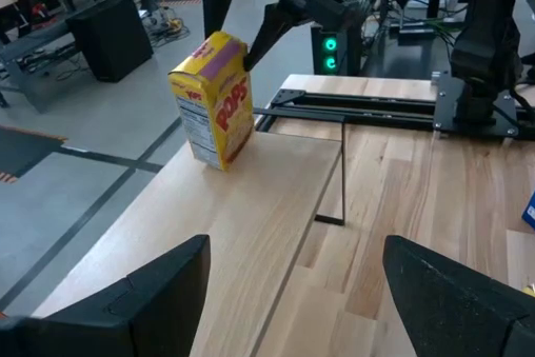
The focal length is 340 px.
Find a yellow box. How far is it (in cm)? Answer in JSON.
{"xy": [209, 79], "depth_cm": 30.9}
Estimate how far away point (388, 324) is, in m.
0.384
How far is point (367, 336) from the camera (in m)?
0.378
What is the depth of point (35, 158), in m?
2.398
